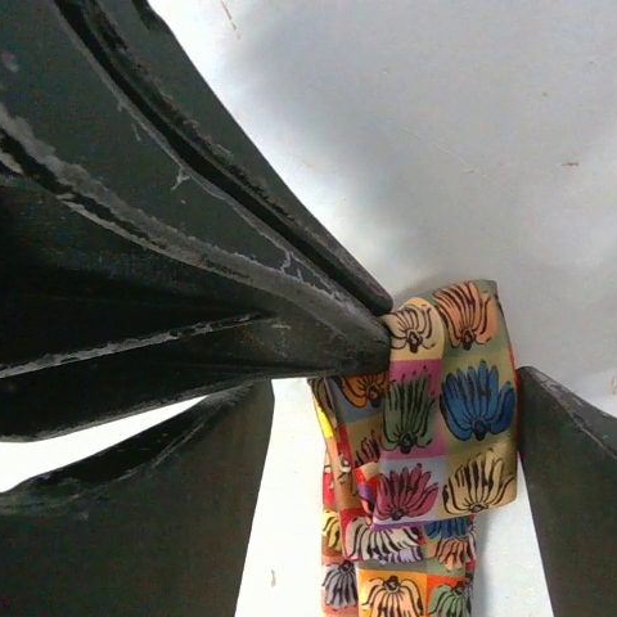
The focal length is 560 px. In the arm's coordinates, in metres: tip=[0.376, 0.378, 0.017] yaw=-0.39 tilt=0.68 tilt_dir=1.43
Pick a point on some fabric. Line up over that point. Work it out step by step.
Fabric: pixel (419, 420)
Spot straight below the gripper: (388, 375)
Error right in the image ≈ 0.012 m
Error up in the image ≈ -0.002 m
Image right, in the arm's axes = (cos(yaw), sin(yaw)) = (cos(-0.39), sin(-0.39)) = (0.925, -0.380)
Image up, in the arm's axes = (-sin(yaw), cos(yaw)) = (0.380, 0.925)
Move = error right × image right + error up × image up = 0.012 × (0.925, -0.380) + (-0.002) × (0.380, 0.925) = (0.010, -0.006) m
Goal = tip + move = (0.376, 0.378) + (0.010, -0.006) = (0.386, 0.372) m
Length of the move = √(0.010² + (-0.006)²) = 0.012 m
Lined up already (within 0.02 m)? 0.012 < 0.02, so yes
